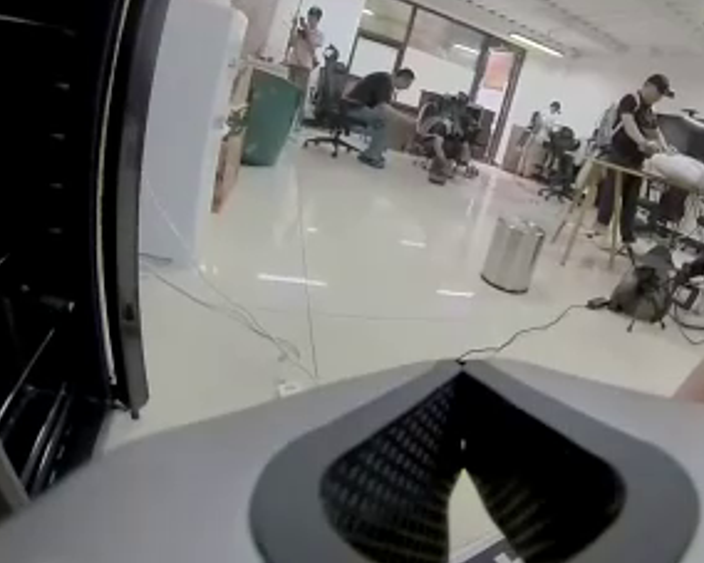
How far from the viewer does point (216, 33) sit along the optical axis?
1046 mm

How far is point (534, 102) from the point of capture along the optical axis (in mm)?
3827

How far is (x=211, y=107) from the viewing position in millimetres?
1169

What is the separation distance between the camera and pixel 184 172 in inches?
50.10

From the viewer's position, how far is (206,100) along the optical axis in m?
1.156
